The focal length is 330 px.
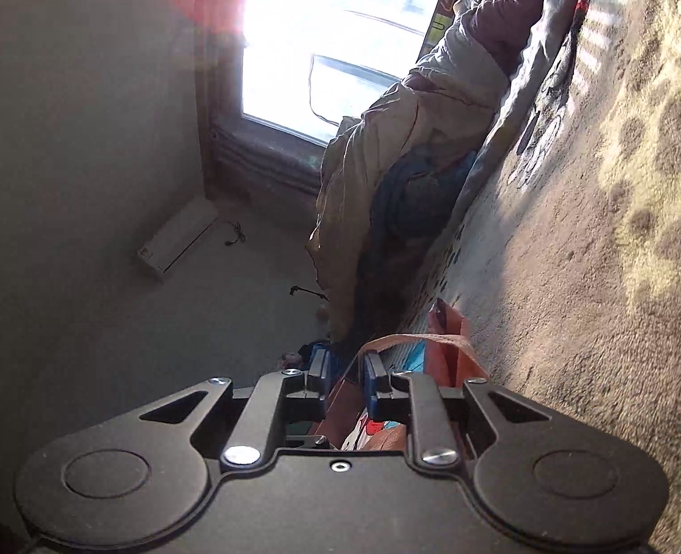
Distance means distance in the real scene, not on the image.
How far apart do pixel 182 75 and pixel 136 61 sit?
442mm

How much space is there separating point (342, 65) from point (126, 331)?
2387 mm

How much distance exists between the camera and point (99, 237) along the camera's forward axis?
1.910 metres

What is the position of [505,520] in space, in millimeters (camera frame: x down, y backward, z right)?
(38, -37, 26)

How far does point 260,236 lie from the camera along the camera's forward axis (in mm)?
2767

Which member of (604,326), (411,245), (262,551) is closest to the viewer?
(262,551)

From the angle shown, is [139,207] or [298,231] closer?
[139,207]

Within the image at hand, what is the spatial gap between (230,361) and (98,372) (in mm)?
1078

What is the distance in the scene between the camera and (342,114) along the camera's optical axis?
1.981 m

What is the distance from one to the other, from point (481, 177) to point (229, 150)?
2417 mm

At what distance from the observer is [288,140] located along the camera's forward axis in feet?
7.532

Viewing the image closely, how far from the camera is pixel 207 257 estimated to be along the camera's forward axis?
8.502 ft

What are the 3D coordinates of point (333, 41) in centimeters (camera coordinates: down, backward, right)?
(-140.4, -163.8, -4.4)

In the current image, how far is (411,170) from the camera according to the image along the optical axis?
75.5 cm

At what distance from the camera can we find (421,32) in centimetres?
137.0

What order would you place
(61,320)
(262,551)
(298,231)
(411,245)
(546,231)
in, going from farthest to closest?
(298,231) > (61,320) > (411,245) > (546,231) > (262,551)

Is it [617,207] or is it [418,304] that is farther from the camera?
[418,304]

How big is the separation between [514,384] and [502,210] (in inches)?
9.59

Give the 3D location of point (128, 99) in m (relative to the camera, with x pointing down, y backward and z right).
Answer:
(-1.108, -1.548, -1.316)

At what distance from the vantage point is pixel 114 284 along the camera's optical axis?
224.8 cm

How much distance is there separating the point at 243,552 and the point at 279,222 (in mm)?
2903

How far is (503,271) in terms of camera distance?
0.750 ft

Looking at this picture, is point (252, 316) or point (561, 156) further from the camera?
point (252, 316)
